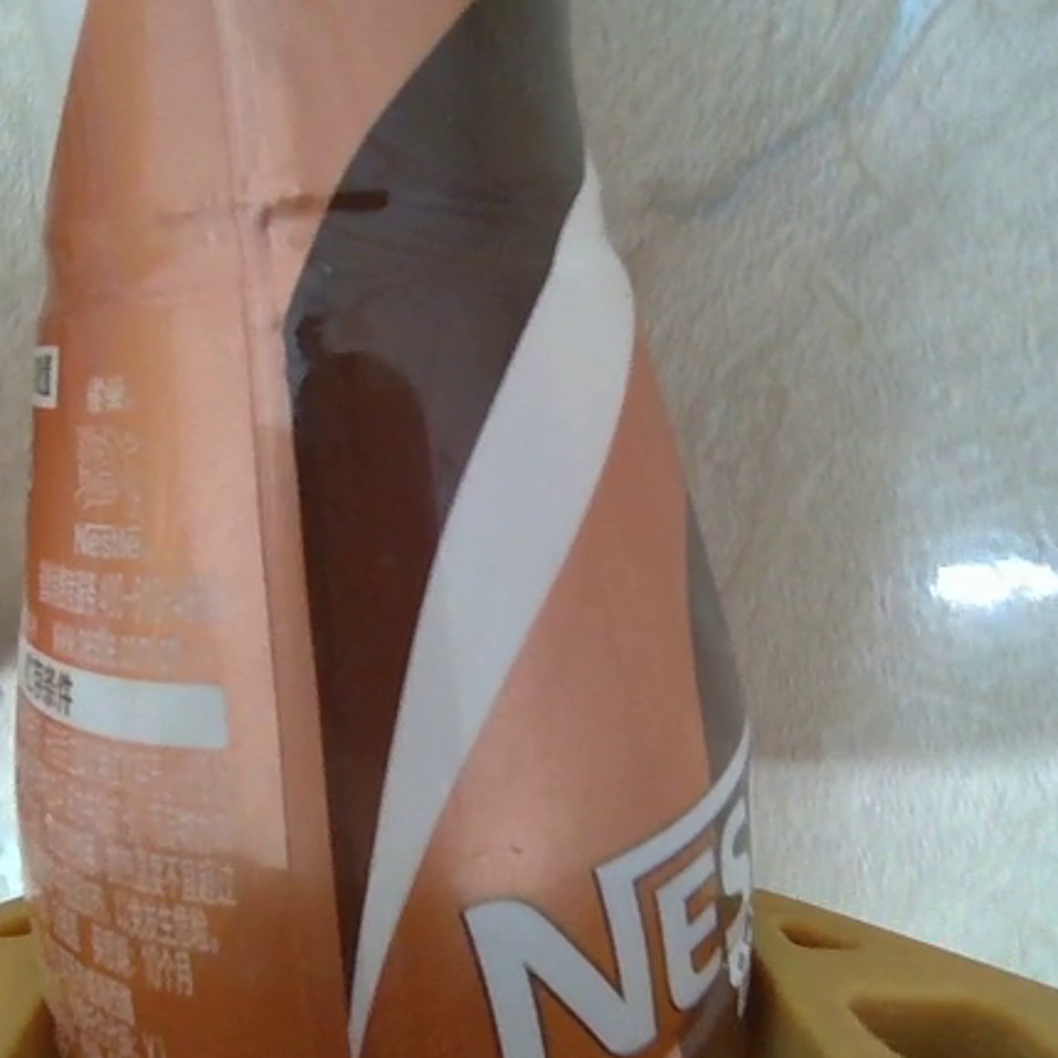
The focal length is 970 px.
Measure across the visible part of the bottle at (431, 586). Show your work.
Real size ≈ 4.7 cm
Edge pixels: (28, 586), (711, 586)
Size in the image = 711 - 28 = 683 px
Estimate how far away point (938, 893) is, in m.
0.110
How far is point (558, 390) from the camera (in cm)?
6.0
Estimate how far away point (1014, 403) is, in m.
0.086
